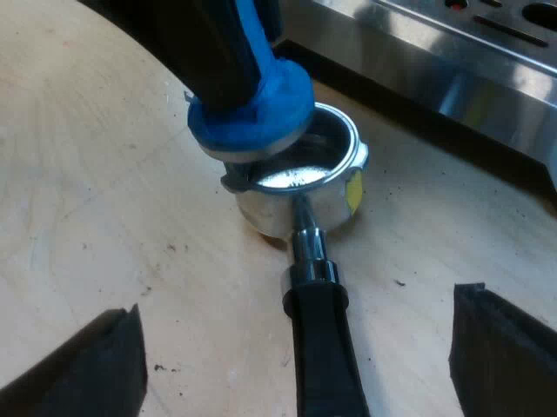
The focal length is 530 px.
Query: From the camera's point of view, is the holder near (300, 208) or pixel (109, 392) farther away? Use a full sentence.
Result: Between the holder near (300, 208) and pixel (109, 392), the one that lies farther from the camera is the holder near (300, 208).
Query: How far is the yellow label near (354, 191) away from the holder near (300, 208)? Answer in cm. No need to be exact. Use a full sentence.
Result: A string stretched from the yellow label near (354, 191) to the holder near (300, 208) would measure 3 cm.
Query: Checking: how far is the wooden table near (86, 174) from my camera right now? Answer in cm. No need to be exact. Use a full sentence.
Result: In camera coordinates, the wooden table near (86, 174) has a depth of 28 cm.
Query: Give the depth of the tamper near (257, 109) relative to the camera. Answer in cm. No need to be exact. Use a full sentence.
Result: Looking through the camera, the tamper near (257, 109) is about 20 cm away.
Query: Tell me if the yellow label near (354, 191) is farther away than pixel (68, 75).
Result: no
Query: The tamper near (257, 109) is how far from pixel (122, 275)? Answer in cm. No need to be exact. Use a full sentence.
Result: Taking depth into account, pixel (122, 275) and the tamper near (257, 109) are 10 cm apart.
